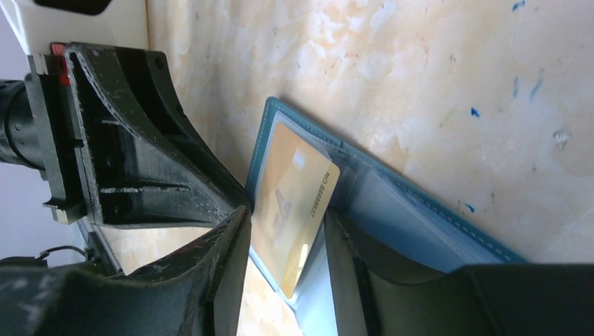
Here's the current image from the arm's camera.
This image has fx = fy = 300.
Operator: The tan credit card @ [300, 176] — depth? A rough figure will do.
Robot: ~6 inches
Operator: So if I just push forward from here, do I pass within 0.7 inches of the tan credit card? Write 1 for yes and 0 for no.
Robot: 1
